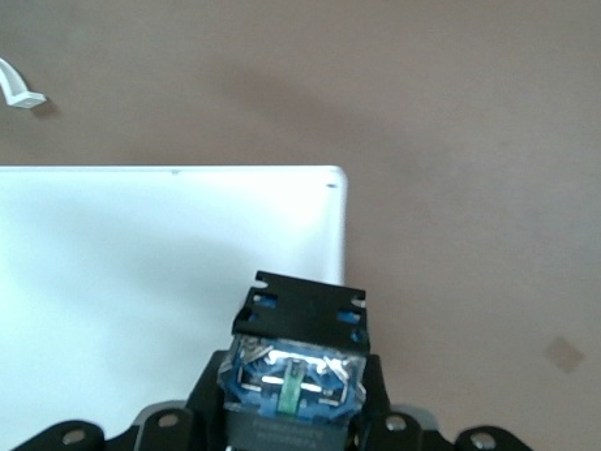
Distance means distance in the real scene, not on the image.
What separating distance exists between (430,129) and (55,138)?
0.385m

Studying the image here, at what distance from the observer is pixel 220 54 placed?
501 millimetres

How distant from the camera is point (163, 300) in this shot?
30.6 centimetres

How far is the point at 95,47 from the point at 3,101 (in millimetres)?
118

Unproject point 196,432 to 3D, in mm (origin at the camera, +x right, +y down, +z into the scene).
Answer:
(-24, 48, 121)

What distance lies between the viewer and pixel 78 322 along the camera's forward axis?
319 mm

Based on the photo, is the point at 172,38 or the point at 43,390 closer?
the point at 43,390

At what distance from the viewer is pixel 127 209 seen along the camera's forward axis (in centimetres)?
30.0

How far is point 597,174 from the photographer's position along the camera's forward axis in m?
0.439

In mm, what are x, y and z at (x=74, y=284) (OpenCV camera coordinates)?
(-136, 36, 316)

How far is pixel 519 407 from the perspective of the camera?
459 millimetres

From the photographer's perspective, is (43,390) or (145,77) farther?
(145,77)

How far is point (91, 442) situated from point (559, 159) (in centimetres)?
44.9

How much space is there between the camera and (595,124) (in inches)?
17.26

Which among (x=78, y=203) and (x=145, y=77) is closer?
(x=78, y=203)

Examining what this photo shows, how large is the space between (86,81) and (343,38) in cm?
27.0

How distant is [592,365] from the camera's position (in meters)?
0.446

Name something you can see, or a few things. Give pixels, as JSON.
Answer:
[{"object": "clear relay", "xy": [296, 372]}]
